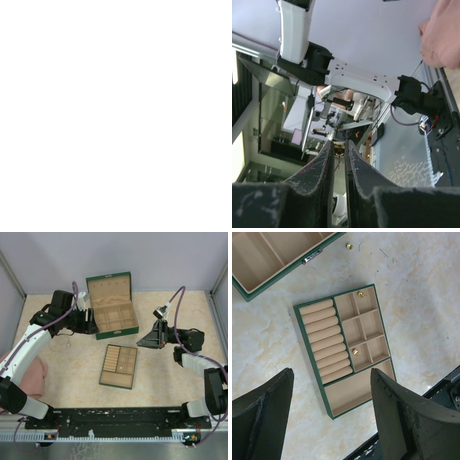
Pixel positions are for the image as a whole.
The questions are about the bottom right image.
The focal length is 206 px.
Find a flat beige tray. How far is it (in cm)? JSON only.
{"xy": [317, 374], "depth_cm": 36.6}
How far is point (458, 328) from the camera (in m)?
0.511
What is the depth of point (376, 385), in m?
0.129
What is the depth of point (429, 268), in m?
0.456
